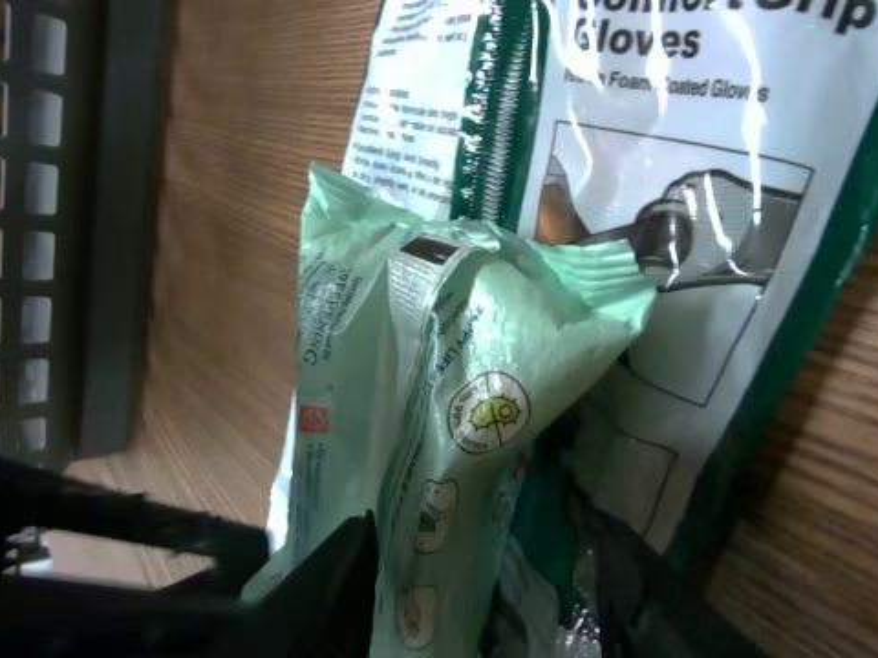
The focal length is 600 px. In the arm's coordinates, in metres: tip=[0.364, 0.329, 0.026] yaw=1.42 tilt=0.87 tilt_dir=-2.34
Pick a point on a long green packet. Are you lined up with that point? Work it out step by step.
Long green packet: pixel (465, 322)
Going straight down, the gripper lands at: (565, 518)
Gap right in the picture ≈ 0.003 m
Gap up in the picture ≈ 0.035 m
Picture right, in the arm's axes = (cos(yaw), sin(yaw)) = (cos(1.42), sin(1.42)) = (0.150, 0.989)
Picture up, in the arm's axes = (-sin(yaw), cos(yaw)) = (-0.989, 0.150)
Move = gap right × picture right + gap up × picture up = 0.003 × (0.150, 0.989) + 0.035 × (-0.989, 0.150) = (-0.034, 0.008) m
New position = tip + move = (0.364, 0.329) + (-0.034, 0.008) = (0.330, 0.337) m
Length of the move = √((-0.034)² + 0.008²) = 0.035 m
Lined up (within 0.02 m)? 0.035 ≥ 0.02, so no
